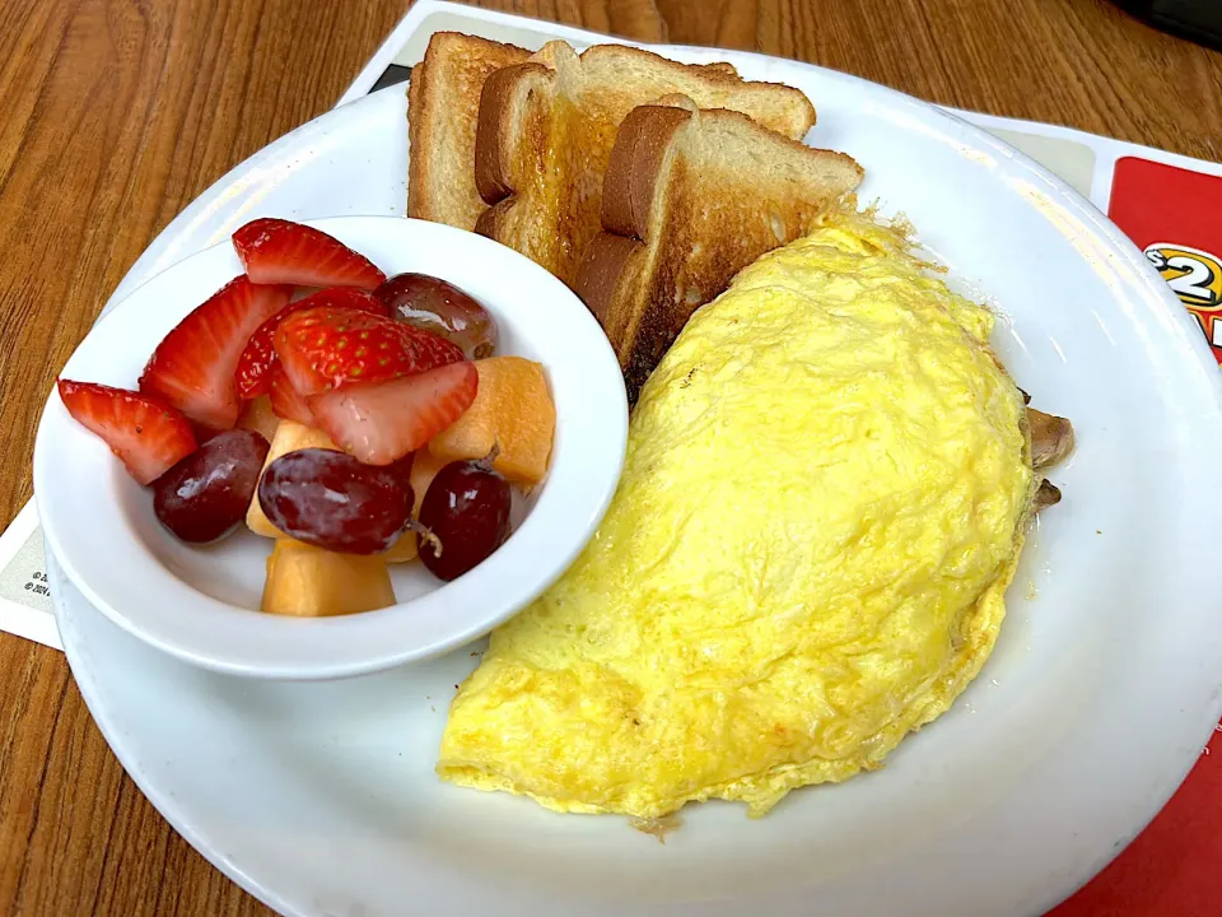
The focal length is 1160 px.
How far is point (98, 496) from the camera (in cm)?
24.8
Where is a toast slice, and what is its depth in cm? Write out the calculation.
Location: (579, 136)
Endpoints: (477, 187), (798, 91)
Span in the image = sqrt((798 - 477)^2 + (187 - 91)^2) = 335 px
Real span ≈ 10.1 cm
Distance from the camera = focal length * real span / span in the image = 1160 * 10.1 / 335 = 35.0 cm
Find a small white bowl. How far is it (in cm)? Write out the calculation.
Location: (233, 568)
Endpoints: (55, 553), (620, 395)
Span in the image = sqrt((620 - 55)^2 + (553 - 395)^2) = 587 px
Real span ≈ 12.6 cm
Distance from the camera = focal length * real span / span in the image = 1160 * 12.6 / 587 = 24.9 cm
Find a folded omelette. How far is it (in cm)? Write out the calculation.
Location: (773, 550)
Endpoints: (559, 810), (971, 306)
Span in the image = sqrt((971 - 559)^2 + (810 - 306)^2) = 651 px
Real span ≈ 14.8 cm
Distance from the camera = focal length * real span / span in the image = 1160 * 14.8 / 651 = 26.4 cm
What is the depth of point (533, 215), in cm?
34.3
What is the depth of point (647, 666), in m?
0.262
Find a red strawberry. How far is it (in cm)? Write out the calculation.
Location: (354, 349)
Endpoints: (276, 349), (461, 350)
Span in the image = sqrt((461 - 276)^2 + (350 - 349)^2) = 185 px
Real span ≈ 3.8 cm
Distance from the camera = focal length * real span / span in the image = 1160 * 3.8 / 185 = 23.8 cm
